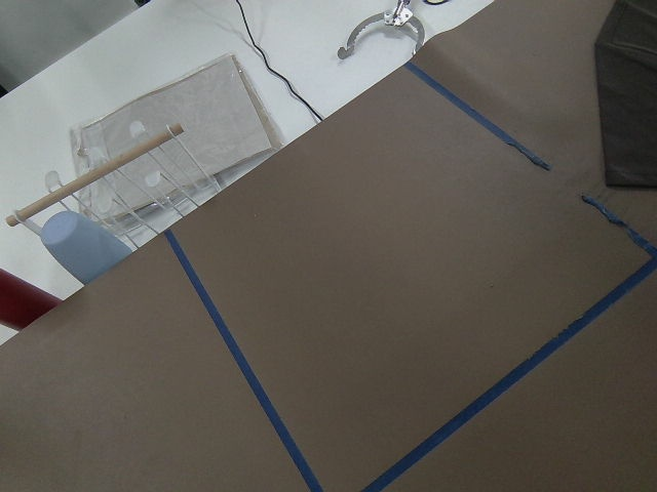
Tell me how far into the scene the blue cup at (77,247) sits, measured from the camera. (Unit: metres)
0.601 metres or so.
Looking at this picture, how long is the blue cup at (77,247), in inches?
3.7 inches or so.
